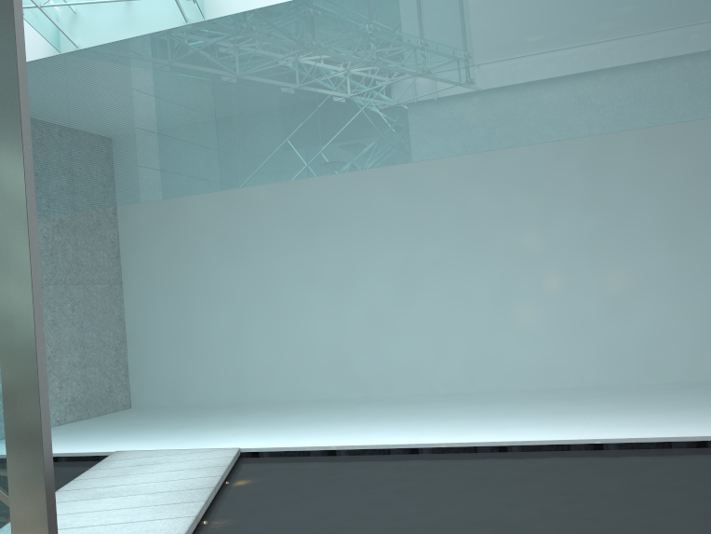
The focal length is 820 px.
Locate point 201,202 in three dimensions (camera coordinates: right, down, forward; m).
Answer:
(-1.45, -0.61, 7.77)

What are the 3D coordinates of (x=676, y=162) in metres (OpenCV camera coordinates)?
(2.46, -0.80, 6.31)

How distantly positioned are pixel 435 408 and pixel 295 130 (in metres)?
2.34

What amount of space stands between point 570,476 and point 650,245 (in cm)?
314

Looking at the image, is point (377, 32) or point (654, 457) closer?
point (654, 457)

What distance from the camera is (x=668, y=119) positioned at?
4.18m

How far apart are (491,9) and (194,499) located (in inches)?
117

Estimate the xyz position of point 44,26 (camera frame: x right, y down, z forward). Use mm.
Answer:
(-1971, -1520, 5213)

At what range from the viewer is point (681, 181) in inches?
248

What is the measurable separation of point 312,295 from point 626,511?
4.53 meters

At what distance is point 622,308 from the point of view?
6434 millimetres

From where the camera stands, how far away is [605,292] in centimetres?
648

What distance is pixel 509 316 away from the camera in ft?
22.1

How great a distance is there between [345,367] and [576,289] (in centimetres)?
209

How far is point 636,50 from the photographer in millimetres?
4244

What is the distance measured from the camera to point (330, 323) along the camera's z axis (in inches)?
287

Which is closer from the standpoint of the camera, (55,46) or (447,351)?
(55,46)

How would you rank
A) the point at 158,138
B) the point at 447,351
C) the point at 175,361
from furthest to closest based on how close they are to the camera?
the point at 175,361 > the point at 447,351 > the point at 158,138

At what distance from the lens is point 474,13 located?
14.9 feet

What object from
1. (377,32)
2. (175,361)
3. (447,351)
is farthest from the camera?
(175,361)

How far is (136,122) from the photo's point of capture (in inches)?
209

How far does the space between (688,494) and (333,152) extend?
8.67 feet
